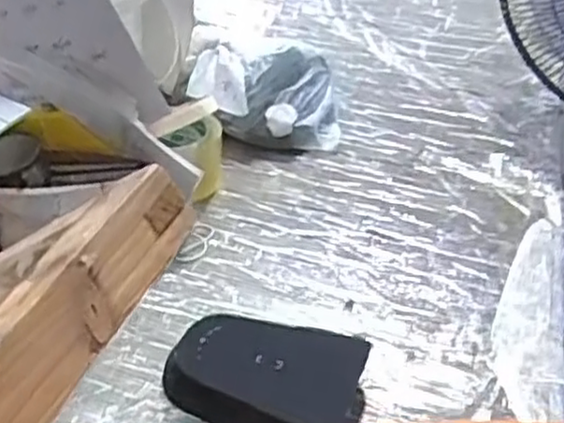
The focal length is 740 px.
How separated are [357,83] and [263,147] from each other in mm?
231

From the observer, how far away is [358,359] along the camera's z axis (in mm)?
572

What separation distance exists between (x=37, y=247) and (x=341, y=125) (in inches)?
24.30

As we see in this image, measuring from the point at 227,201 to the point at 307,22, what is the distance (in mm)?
481

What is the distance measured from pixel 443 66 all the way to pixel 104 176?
55.8cm

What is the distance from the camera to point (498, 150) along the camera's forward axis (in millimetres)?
872

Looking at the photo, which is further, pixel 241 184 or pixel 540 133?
pixel 540 133

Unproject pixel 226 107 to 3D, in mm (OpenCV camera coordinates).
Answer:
(-63, -118, 834)

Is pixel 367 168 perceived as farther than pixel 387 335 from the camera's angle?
Yes

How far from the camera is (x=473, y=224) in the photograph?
0.752 m

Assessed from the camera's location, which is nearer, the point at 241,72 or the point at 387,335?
the point at 387,335

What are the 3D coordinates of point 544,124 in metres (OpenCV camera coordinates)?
(0.325, -0.107, 0.927)

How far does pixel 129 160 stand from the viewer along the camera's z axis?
0.707 m

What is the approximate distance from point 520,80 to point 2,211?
71.0 cm

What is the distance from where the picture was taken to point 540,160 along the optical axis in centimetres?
85.3

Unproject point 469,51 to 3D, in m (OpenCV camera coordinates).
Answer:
(0.276, -0.236, 1.104)

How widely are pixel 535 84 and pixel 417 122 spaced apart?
0.214 m

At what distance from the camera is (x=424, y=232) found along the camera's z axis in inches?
28.86

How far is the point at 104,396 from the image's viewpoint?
21.76 inches

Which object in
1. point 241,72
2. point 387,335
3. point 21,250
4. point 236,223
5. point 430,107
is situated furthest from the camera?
point 430,107

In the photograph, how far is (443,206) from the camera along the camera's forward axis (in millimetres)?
779

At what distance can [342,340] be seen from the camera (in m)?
0.578

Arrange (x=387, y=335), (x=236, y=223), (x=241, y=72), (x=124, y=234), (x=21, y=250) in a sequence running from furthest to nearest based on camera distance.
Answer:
1. (x=241, y=72)
2. (x=236, y=223)
3. (x=387, y=335)
4. (x=21, y=250)
5. (x=124, y=234)
